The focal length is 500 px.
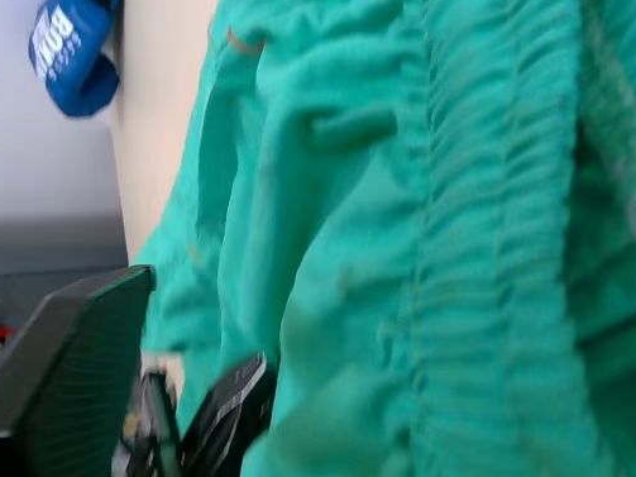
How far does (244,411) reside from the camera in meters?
0.201

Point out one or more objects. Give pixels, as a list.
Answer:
- gathered waistband [477,266]

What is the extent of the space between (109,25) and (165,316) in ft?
1.684

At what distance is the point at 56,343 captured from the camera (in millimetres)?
64

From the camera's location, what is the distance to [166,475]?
213 mm

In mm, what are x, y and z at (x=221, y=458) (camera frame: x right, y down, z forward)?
(-41, 94, 208)

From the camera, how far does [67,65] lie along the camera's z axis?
639mm

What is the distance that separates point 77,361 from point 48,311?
11 millimetres

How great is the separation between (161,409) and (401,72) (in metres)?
0.192

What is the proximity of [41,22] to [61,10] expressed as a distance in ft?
0.182

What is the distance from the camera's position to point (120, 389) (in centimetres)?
8.1

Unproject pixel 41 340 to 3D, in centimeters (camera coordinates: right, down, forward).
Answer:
(-3.8, 1.4, 6.5)

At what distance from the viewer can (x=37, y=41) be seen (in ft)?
2.192

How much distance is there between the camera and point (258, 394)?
19.9cm

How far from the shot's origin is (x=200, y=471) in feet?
0.699
